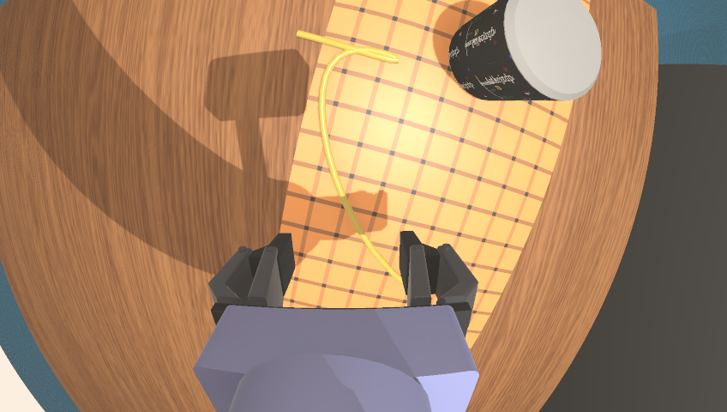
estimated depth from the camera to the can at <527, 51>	12.8 centimeters
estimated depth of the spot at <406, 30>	22.1 centimeters
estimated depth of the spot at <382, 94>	23.8 centimeters
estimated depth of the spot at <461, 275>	12.1 centimeters
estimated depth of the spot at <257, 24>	21.5 centimeters
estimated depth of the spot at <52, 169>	24.0 centimeters
